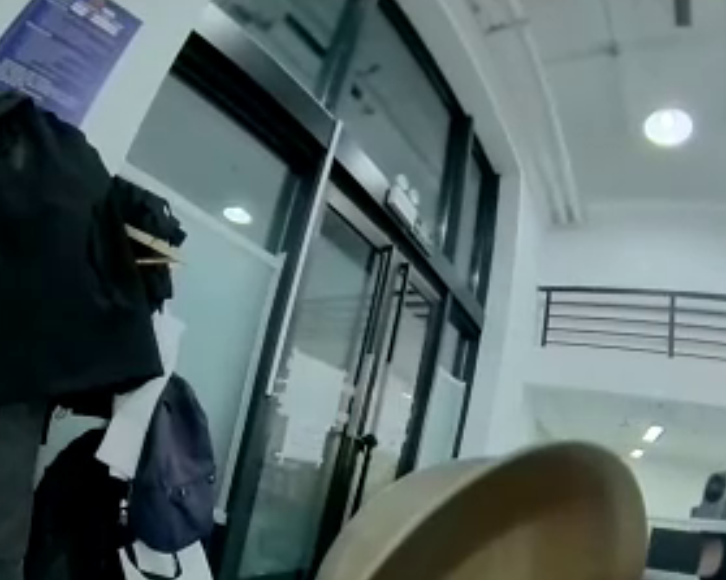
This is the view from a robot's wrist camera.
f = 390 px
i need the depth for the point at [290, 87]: 6.3 feet.
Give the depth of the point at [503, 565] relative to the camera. 0.4 feet.
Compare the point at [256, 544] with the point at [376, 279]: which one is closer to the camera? The point at [256, 544].
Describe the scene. This is a tilted indoor view of a bright, high-ceilinged space with dark-framed glass doors and panels. Dark clothing and a bag hang on the left, and a curved tan object fills the bottom foreground. On the right there is a railing on an upper level, with lights in the ceiling.
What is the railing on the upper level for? It keeps people from falling off the edge.
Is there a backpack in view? Yes, a dark one on the left.
